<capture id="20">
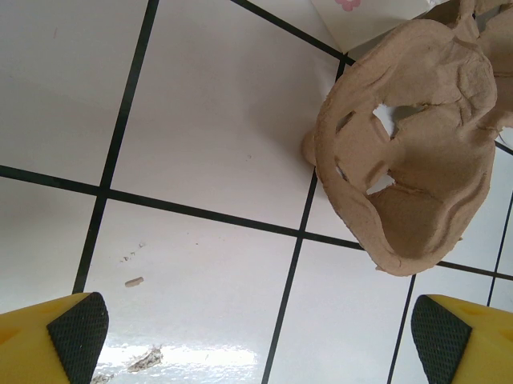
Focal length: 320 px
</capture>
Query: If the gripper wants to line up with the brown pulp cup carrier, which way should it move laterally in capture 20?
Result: right
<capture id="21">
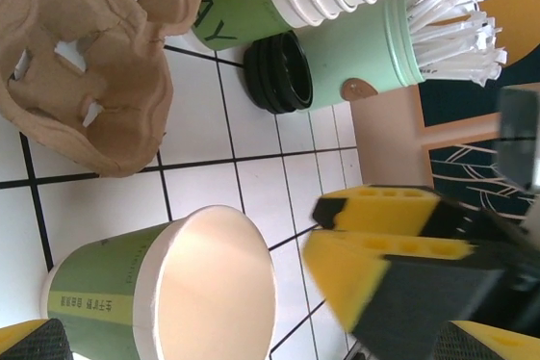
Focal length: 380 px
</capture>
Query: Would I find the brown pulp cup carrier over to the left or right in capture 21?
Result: left
